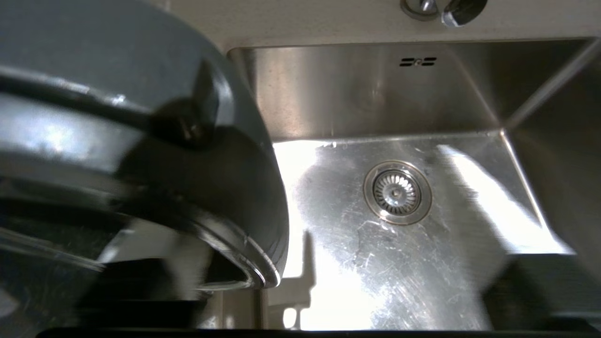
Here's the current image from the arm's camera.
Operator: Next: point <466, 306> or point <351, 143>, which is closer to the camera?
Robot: Point <466, 306>.
